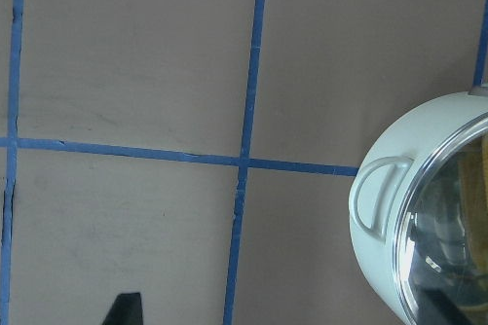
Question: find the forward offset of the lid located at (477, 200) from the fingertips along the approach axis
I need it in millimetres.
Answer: Approx. 287 mm.

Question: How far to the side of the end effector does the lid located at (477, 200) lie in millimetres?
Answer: Right: 224 mm.

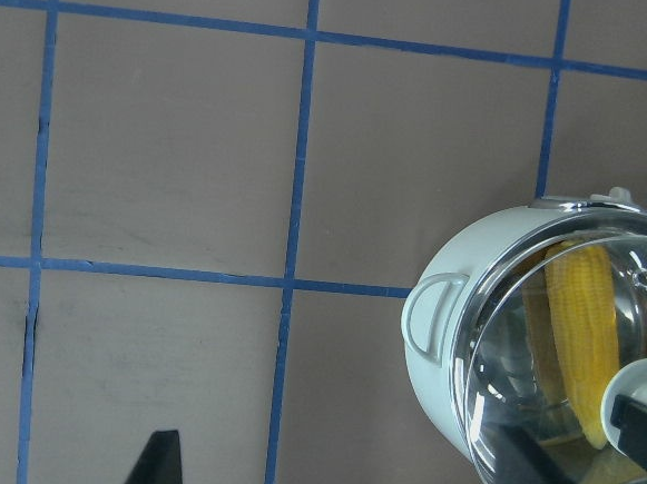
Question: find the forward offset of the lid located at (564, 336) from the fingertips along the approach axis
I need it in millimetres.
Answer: Approx. 278 mm.

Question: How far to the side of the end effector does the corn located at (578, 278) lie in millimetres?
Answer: Right: 224 mm.

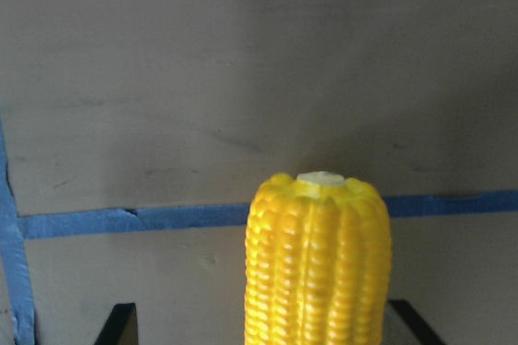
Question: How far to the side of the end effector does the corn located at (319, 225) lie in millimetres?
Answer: Right: 17 mm.

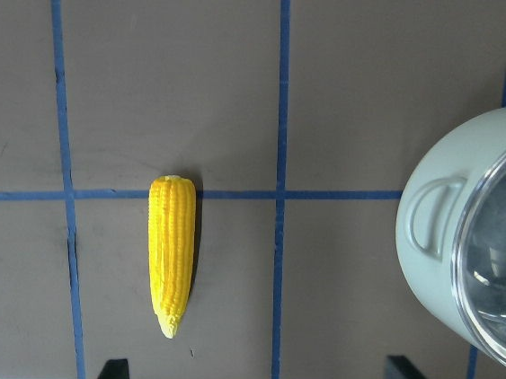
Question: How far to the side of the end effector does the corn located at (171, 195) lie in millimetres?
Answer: Left: 63 mm.

